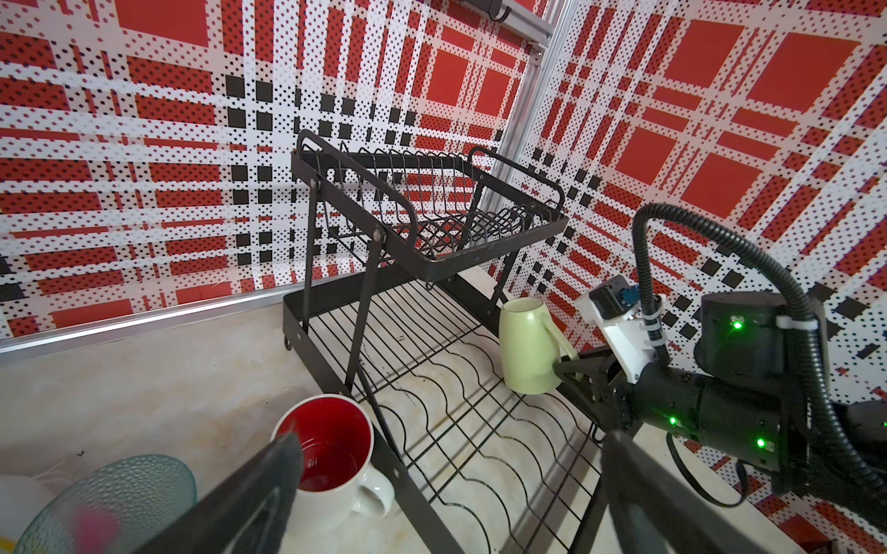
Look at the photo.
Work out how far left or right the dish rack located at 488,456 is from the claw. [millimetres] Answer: About 49 millimeters to the right, I think.
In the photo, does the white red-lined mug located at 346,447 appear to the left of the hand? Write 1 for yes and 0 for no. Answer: 1
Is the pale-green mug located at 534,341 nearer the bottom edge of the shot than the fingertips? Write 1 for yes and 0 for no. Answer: 0.
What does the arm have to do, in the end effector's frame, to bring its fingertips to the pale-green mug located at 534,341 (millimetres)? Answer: In the end effector's frame, the offset from the fingertips to the pale-green mug located at 534,341 is 112 millimeters to the right, 168 millimeters down and 262 millimeters forward.
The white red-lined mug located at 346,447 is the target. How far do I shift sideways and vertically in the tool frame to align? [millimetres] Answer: You'd move 104 millimeters to the left and 205 millimeters down.
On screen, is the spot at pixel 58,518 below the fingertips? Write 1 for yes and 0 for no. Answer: 1.
